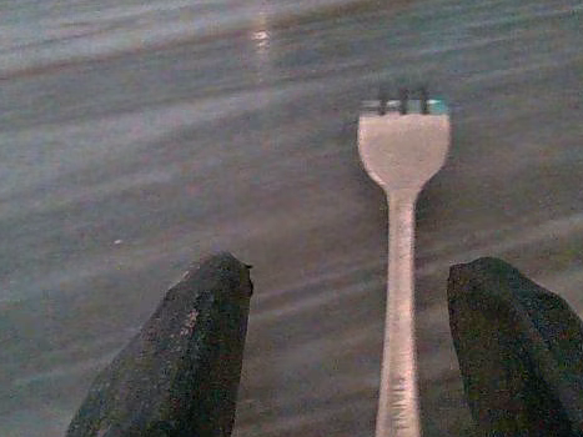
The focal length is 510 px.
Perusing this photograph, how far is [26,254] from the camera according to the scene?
127 millimetres

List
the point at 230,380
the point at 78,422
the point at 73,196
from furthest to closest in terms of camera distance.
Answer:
the point at 73,196 → the point at 230,380 → the point at 78,422

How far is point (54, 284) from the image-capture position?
12.0cm

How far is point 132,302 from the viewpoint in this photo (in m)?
0.12

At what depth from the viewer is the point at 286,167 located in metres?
0.14

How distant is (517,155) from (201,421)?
11.1cm

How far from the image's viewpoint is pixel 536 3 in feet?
0.61

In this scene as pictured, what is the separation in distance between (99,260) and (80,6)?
13.5 centimetres

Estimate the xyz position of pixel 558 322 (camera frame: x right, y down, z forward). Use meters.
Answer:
(0.039, 0.015, 0.071)

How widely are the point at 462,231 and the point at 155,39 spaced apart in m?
0.13

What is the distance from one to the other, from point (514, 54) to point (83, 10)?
16.7 centimetres

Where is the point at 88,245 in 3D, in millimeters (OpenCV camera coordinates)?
(-52, 7, 128)

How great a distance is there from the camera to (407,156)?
0.13m

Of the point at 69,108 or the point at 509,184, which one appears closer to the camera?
the point at 509,184

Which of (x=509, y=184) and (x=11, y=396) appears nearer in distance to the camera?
(x=11, y=396)

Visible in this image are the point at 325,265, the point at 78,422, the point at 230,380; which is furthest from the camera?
the point at 325,265

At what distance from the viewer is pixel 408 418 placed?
0.298ft

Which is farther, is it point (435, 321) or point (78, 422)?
point (435, 321)

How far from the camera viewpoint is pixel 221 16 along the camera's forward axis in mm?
196

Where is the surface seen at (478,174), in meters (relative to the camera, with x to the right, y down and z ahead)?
(0.050, -0.012, 0.133)

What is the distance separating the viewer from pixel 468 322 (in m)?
0.10

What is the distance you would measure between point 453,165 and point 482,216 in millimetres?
19
